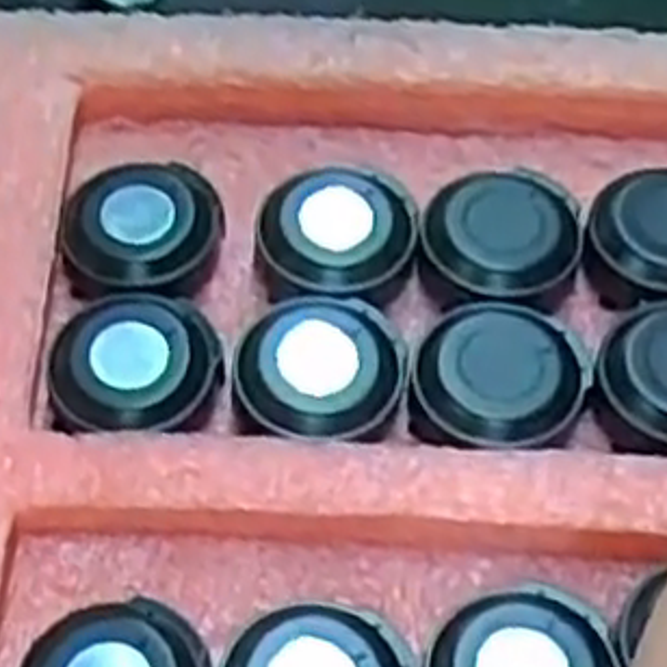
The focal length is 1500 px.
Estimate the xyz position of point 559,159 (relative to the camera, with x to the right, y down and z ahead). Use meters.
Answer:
(0.046, -0.035, 0.310)

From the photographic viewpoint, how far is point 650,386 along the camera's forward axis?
262 millimetres

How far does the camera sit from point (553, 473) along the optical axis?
251mm

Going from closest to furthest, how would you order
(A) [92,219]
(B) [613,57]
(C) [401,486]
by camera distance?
(C) [401,486], (A) [92,219], (B) [613,57]

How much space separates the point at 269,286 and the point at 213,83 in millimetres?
47

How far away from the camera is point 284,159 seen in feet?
1.001

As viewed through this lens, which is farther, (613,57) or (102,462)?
(613,57)

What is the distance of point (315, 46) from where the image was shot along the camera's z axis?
0.302 meters

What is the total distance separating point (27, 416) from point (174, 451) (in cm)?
2.7

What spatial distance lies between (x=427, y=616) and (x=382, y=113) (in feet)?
0.351

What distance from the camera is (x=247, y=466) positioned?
0.250 metres

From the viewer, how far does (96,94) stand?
0.301 metres

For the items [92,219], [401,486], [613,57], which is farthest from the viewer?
[613,57]

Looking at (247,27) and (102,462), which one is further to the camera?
(247,27)

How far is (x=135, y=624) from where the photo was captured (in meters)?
0.234

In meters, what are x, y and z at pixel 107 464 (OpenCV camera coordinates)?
(-0.038, 0.022, 0.250)

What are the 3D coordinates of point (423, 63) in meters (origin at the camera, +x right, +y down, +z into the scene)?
(0.018, -0.054, 0.303)

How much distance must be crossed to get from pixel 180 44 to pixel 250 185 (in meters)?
0.032

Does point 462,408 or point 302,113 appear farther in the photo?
point 302,113

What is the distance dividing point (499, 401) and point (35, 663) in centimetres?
8.9

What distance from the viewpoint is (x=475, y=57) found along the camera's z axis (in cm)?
30.4

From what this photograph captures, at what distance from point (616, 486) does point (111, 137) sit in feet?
0.411

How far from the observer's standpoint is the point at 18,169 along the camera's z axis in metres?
0.284
